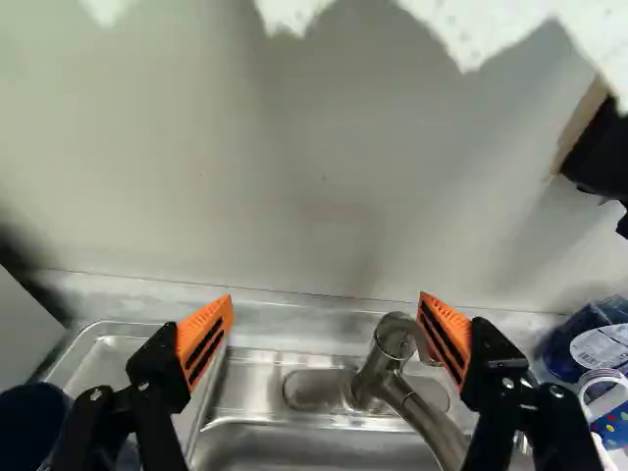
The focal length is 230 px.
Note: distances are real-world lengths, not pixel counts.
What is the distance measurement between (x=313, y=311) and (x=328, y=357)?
0.312 ft

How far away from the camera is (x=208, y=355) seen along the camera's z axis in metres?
0.147

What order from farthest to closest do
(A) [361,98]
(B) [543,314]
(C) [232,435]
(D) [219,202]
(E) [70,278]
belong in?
(B) [543,314] > (E) [70,278] > (C) [232,435] > (D) [219,202] > (A) [361,98]

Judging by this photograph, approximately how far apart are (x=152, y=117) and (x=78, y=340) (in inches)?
14.81

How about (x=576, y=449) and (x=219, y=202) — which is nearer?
(x=576, y=449)

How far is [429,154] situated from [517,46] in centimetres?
10.0

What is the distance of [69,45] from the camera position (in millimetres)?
186

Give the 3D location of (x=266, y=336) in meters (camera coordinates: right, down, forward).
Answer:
(-0.099, 0.159, 0.409)

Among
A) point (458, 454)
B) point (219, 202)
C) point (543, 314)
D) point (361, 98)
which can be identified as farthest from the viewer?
point (543, 314)

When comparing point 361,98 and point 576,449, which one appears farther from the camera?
point 361,98

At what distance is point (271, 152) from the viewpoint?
24.0 cm

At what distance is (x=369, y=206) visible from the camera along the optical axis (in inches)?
10.93

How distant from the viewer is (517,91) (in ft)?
0.655

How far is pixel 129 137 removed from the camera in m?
0.235

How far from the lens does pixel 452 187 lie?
259mm

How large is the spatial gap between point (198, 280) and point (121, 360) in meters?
0.187

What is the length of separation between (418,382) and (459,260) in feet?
0.699

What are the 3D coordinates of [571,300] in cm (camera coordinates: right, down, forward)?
(41.7, 9.4, 38.4)

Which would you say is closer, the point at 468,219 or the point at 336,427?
the point at 468,219

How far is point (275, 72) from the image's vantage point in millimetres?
197

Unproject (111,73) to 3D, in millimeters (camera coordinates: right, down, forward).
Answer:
(-186, -151, 199)

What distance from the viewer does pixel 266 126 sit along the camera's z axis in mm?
224

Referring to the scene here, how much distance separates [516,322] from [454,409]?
17.7 centimetres
